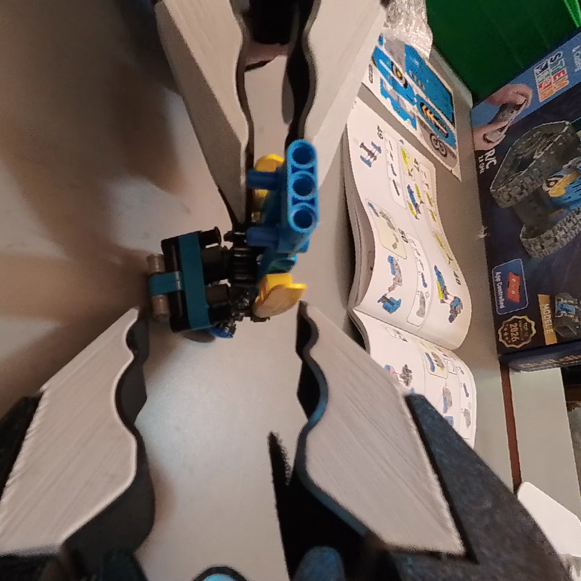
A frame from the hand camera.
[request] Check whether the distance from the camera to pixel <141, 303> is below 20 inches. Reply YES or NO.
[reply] YES
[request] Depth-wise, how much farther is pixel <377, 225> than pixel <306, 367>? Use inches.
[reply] around 6.9 inches
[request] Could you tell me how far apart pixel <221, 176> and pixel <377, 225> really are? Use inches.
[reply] around 6.7 inches
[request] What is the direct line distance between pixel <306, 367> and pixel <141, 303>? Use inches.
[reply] around 3.4 inches
